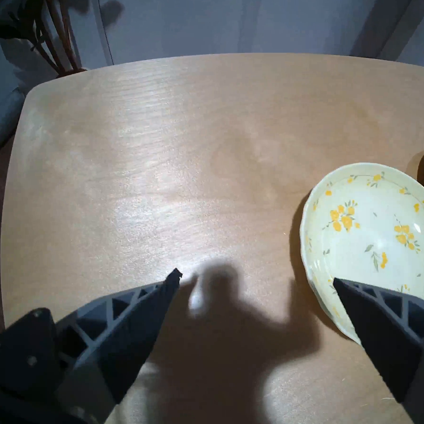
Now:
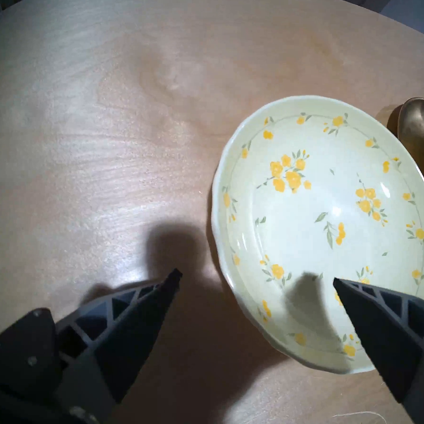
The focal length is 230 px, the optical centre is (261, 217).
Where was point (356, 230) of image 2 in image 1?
[396, 257]
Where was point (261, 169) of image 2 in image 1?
[325, 216]
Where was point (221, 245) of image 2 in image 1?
[308, 270]
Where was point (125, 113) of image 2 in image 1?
[232, 181]
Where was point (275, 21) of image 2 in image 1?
[323, 95]
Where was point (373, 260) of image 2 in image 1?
[409, 280]
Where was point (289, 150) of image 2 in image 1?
[342, 201]
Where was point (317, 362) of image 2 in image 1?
hidden
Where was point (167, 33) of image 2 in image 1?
[249, 116]
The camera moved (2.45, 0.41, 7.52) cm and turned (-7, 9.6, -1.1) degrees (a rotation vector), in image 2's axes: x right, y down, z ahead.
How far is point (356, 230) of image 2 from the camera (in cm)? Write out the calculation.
In image 1: (396, 257)
Lens distortion: too large to triangulate
Depth ≈ 17.8 cm
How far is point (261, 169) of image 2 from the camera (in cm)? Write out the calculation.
In image 1: (325, 216)
Lens distortion: small
With the camera's turn undone = (325, 216) rotated by (7, -9.6, 1.1) degrees = (286, 189)
Shift in x = 286 − 261 = 25 px
Pixels from centre = 286 − 261 = 25 px
Depth = (focal length × move right − pixels from centre × move ahead) / shift = (230 × 2.45 − 25 × 7.52) / 25 = (563.5 − 188) / 25 = 375.5 / 25 = 15.0 cm
